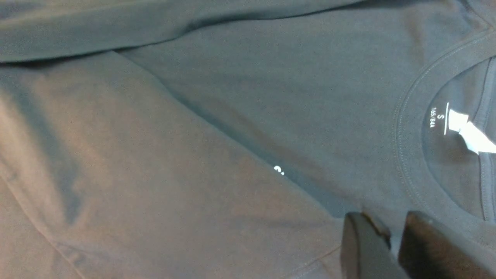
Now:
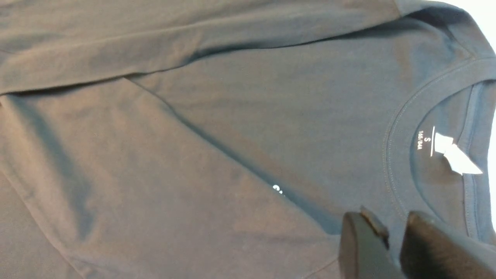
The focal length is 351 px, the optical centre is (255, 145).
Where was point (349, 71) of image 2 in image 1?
[357, 43]
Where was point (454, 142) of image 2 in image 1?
[469, 119]
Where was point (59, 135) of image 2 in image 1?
[43, 112]
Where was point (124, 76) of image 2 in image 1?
[114, 50]
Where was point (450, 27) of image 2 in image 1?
out of view
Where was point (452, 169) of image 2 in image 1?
[468, 148]
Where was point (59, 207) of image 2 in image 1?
[44, 189]
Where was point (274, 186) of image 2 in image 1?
[275, 167]
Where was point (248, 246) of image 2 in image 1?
[247, 230]
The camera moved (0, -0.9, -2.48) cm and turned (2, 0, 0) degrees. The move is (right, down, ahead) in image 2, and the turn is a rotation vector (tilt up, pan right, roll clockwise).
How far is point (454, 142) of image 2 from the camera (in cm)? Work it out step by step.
In image 1: (469, 119)
Lens distortion: small
Without the rotation = (469, 119) rotated by (-2, 0, 0) degrees = (469, 131)
Parallax in x = 469 - 454 = 15 px
Pixels from centre = 469 - 255 = 214 px
Depth = (focal length × move right - pixels from centre × move ahead) / parallax = (351 × 0 - 214 × (-2.48)) / 15 = (0 - (-530.72)) / 15 = 530.72 / 15 = 35.4 cm
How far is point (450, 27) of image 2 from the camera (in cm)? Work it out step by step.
In image 1: out of view, so can't triangulate
Depth ≈ 38.3 cm
